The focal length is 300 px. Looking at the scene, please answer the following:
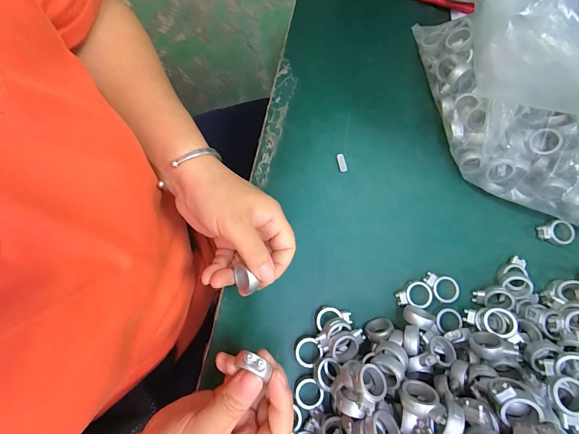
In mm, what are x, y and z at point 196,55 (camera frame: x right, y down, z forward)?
(-376, -653, 1215)

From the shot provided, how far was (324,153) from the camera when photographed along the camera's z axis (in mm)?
328

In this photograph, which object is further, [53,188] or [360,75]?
[360,75]

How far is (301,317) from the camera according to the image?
0.294m

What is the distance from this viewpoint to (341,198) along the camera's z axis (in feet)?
1.041

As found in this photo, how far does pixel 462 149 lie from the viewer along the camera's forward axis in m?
0.302

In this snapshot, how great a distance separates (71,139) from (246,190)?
0.375 ft

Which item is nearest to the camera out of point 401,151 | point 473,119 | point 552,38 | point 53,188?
point 53,188

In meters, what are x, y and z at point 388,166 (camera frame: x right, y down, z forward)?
(0.107, -0.055, 0.327)

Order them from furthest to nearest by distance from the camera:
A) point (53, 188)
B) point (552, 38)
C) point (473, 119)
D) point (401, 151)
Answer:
point (401, 151) → point (473, 119) → point (552, 38) → point (53, 188)

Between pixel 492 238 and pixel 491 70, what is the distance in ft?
0.559

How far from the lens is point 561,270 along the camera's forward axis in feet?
1.014

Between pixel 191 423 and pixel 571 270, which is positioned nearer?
pixel 191 423

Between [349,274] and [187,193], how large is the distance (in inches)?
6.88

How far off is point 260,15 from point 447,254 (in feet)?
4.356

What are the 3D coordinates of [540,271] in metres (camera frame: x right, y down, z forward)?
(0.258, 0.056, 0.309)

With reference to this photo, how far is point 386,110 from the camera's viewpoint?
13.33 inches

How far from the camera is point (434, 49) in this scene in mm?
329

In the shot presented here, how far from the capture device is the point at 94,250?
0.598 ft

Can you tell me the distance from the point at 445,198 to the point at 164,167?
281mm

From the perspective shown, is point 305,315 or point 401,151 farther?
point 401,151

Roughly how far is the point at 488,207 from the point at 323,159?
0.183m

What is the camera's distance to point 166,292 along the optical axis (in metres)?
0.275
